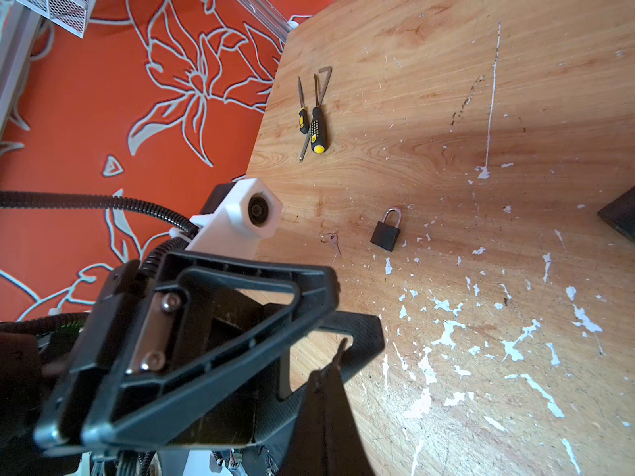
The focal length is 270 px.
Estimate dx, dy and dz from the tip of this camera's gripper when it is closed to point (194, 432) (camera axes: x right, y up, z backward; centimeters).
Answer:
(-5.1, -2.5, -1.5)

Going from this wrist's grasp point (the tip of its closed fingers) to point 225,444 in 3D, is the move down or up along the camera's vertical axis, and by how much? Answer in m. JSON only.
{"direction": "down", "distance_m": 0.037}

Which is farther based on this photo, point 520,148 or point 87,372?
point 520,148

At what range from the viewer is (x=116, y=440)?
0.082 meters

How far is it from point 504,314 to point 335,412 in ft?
0.751

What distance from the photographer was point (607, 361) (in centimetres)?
18.5

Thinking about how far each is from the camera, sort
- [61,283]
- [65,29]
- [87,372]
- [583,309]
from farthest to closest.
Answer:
[61,283]
[65,29]
[583,309]
[87,372]

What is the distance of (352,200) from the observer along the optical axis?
0.400 metres

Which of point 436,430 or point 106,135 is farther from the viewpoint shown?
point 106,135

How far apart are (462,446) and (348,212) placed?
0.277 m

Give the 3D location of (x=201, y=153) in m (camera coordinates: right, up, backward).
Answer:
(-0.290, 0.200, -0.673)

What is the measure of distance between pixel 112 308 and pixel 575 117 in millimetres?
353

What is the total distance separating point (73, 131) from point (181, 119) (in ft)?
0.652

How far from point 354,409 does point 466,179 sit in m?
0.279

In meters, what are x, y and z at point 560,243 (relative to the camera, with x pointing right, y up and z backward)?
(0.203, -0.004, -0.216)

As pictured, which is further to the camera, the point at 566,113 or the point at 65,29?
the point at 65,29

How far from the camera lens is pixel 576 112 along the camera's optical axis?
0.740ft

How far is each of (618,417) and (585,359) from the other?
0.034 metres

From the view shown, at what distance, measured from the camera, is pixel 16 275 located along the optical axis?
0.516 meters

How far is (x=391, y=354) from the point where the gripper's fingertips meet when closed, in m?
0.235

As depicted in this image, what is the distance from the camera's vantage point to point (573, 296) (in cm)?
20.4

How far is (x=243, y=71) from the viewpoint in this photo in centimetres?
69.9

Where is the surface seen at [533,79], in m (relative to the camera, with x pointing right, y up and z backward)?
(0.216, 0.148, -0.255)

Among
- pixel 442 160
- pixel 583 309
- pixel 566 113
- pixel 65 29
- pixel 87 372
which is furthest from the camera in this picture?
pixel 65 29

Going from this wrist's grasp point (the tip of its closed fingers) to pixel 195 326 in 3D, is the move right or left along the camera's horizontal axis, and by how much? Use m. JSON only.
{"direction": "left", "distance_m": 0.050}

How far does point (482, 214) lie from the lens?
26.4 centimetres

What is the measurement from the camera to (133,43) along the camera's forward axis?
55.5 cm
